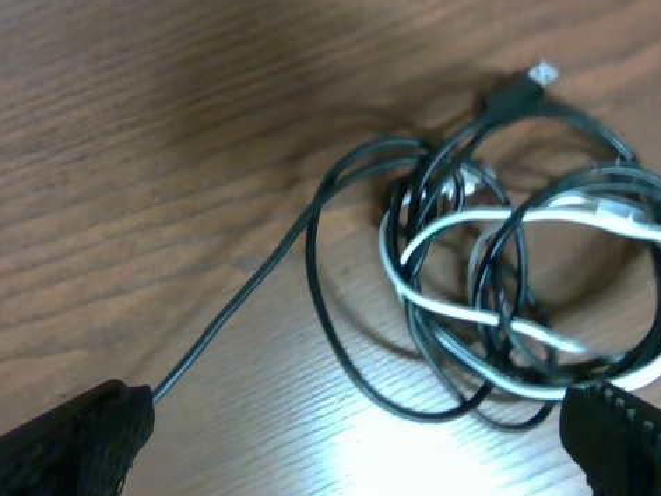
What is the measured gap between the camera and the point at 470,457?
227 mm

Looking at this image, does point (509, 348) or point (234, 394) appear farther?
point (234, 394)

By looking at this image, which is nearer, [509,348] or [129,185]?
[509,348]

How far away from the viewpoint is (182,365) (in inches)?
7.79

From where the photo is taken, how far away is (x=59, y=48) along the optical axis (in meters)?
0.22

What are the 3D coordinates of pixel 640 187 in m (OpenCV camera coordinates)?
(0.136, -0.026, 0.190)

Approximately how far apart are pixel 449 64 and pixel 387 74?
32 millimetres

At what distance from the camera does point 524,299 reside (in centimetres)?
21.4

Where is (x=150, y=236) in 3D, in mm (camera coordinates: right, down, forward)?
(-86, -5, 224)

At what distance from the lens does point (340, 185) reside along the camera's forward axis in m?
0.22

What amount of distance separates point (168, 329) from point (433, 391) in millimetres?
135

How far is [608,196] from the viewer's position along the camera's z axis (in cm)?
19.8

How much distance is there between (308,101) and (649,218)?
16.8 cm

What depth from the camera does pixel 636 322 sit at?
0.746 ft

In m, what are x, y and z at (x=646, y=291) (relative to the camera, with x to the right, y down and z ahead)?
(0.166, 0.023, 0.227)

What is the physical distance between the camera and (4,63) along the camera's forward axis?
223mm

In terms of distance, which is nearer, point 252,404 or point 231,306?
point 231,306

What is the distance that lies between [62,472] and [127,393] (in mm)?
21

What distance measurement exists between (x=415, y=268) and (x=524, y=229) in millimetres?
70

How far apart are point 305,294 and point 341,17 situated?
13.8 cm

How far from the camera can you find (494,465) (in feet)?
0.75
